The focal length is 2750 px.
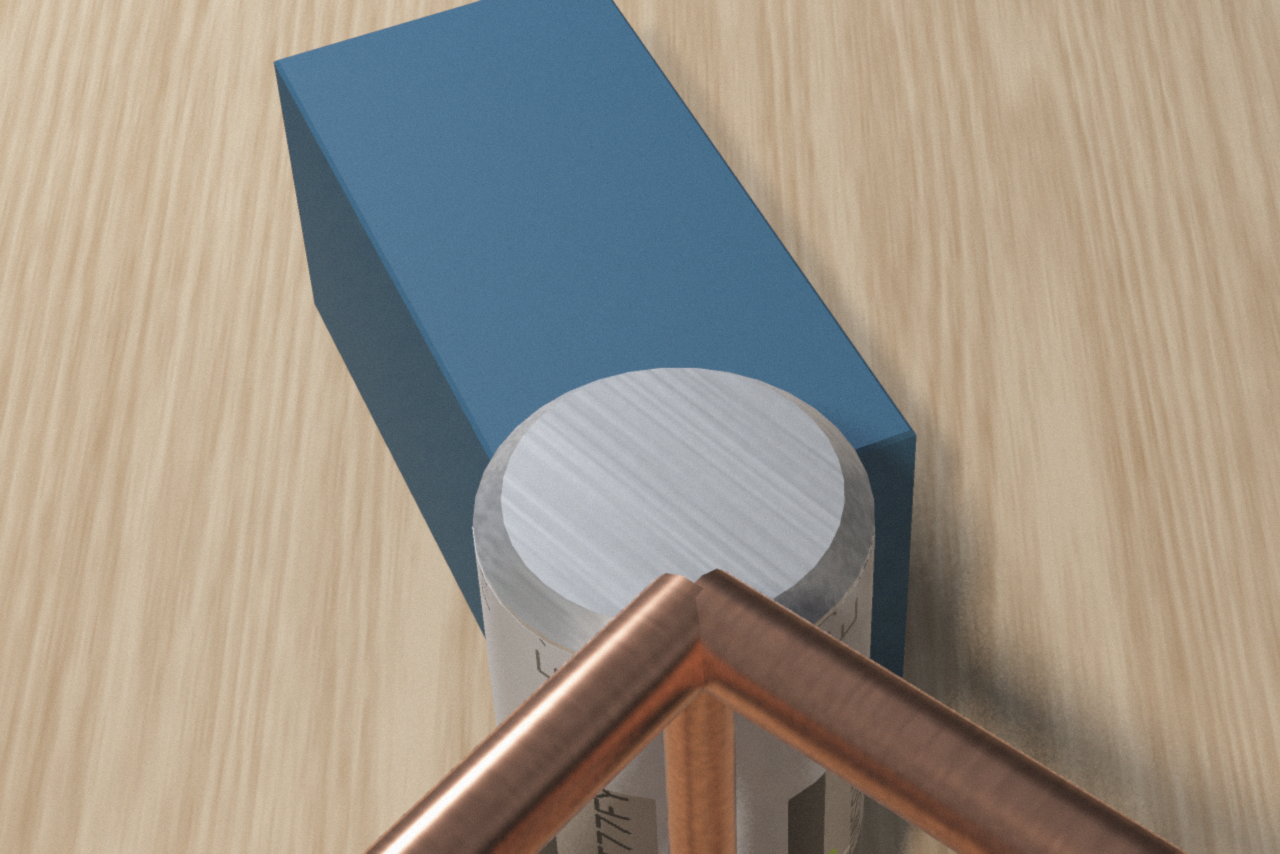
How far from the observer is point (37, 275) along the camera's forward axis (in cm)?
58.9

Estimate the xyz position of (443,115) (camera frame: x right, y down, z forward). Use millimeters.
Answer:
(-37, -58, 517)

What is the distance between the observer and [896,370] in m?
0.560

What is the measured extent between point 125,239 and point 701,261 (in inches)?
6.44

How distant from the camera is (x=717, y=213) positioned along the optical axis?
1.627ft

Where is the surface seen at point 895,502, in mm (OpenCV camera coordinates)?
(43, 13, 468)

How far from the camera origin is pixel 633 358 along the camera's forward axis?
1.547 ft

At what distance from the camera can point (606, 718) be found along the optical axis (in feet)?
0.898

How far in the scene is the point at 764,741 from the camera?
0.360 metres

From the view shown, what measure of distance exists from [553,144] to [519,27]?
0.036 m

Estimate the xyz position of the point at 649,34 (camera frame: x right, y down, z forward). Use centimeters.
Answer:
(0.2, -9.1, 63.7)

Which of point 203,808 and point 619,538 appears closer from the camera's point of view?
point 619,538

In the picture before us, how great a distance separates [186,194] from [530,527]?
0.270 m

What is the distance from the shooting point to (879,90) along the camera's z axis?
0.621m

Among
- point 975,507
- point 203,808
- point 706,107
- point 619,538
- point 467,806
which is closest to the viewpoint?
point 467,806

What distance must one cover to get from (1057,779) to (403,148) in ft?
0.894

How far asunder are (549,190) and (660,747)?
169 mm

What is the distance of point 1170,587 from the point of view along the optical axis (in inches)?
20.43

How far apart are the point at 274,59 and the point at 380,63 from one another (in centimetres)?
11.4

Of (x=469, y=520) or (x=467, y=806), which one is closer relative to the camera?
(x=467, y=806)

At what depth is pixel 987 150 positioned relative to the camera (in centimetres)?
60.6

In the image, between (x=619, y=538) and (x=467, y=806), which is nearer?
(x=467, y=806)

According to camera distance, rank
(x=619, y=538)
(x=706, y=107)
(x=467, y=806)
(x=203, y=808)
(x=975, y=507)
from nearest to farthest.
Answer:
(x=467, y=806), (x=619, y=538), (x=203, y=808), (x=975, y=507), (x=706, y=107)
